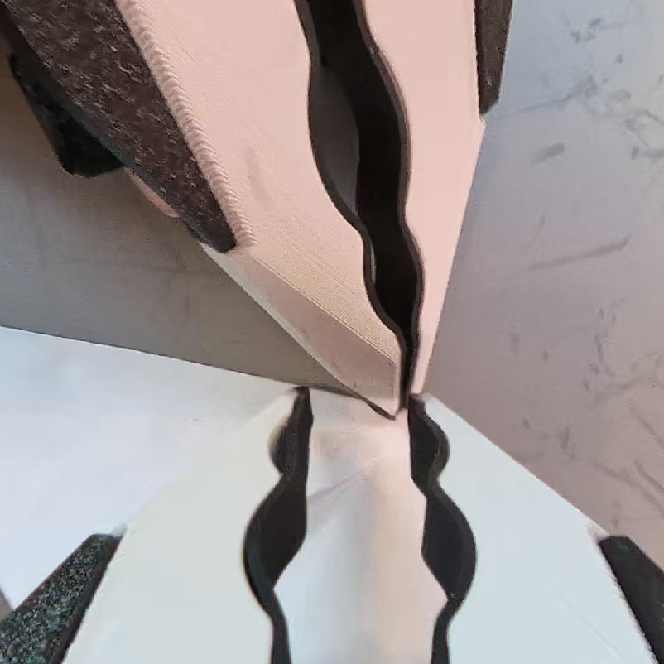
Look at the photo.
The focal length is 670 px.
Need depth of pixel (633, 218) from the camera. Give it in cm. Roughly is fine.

18 cm

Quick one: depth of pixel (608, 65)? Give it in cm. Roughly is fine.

20 cm

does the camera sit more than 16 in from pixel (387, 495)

no

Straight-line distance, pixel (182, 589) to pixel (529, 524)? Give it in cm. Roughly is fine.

5 cm

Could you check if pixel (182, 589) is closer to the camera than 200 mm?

yes

